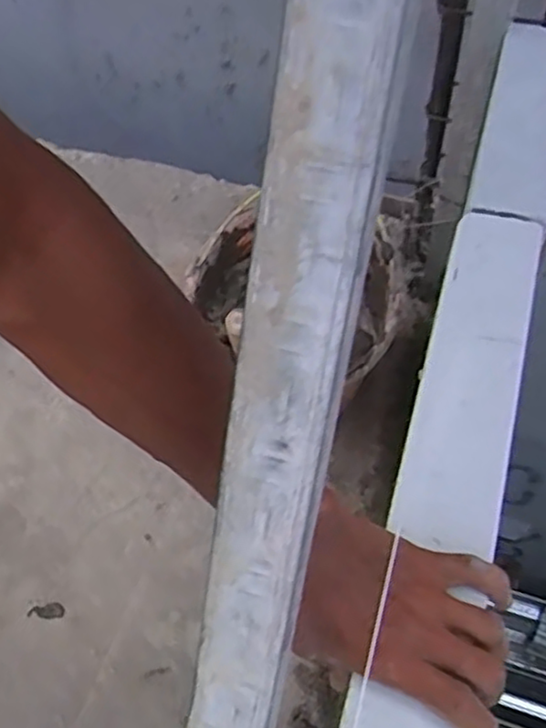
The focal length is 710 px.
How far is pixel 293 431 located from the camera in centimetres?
24.0

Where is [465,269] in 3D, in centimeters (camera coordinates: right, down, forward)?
(16.3, -8.0, 60.4)

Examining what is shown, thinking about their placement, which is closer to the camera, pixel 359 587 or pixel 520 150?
pixel 359 587

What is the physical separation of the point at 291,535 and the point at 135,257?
0.495 feet

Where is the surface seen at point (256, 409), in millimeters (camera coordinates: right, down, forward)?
(-6, 15, 241)

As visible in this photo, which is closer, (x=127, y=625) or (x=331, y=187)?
(x=331, y=187)

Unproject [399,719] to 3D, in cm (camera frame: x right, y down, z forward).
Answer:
(7.5, 21.0, 41.5)

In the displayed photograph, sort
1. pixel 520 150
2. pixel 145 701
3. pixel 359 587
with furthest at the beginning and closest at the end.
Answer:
pixel 145 701, pixel 520 150, pixel 359 587

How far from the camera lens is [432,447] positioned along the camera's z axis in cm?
51.6

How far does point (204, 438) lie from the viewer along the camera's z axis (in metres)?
0.33

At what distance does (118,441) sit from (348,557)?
2.143ft

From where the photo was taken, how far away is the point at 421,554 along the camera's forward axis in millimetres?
448

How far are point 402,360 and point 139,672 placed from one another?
0.55 m

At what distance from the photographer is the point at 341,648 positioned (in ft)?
1.38

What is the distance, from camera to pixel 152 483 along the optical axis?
3.218 ft

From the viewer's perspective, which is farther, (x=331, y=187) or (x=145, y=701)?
(x=145, y=701)

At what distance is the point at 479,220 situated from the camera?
617 millimetres

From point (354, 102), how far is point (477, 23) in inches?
27.65

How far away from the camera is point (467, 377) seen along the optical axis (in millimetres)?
536

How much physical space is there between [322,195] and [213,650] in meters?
0.18

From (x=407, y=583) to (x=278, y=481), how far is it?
217 mm

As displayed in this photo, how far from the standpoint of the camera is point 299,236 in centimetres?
22.0

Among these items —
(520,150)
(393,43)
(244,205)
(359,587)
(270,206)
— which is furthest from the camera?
(244,205)
